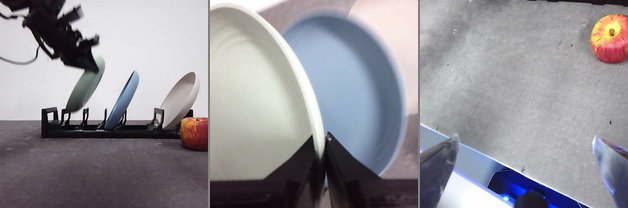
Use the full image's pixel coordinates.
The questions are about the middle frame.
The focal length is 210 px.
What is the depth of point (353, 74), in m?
0.233
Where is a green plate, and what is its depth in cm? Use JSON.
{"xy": [239, 97], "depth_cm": 18.2}
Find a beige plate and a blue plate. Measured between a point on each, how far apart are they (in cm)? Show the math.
Beige plate: at (415, 46), depth ≈ 32.4 cm
Blue plate: at (355, 91), depth ≈ 23.3 cm
Gap in the image plane ≈ 12.8 cm
Depth gap = 32.4 - 23.3 = 9.1 cm
Straight-line distance = √(gap in the image plane² + depth gap²) = √(12.8² + 9.1²) = 15.7 cm
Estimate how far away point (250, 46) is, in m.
0.165
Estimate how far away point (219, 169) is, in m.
0.206
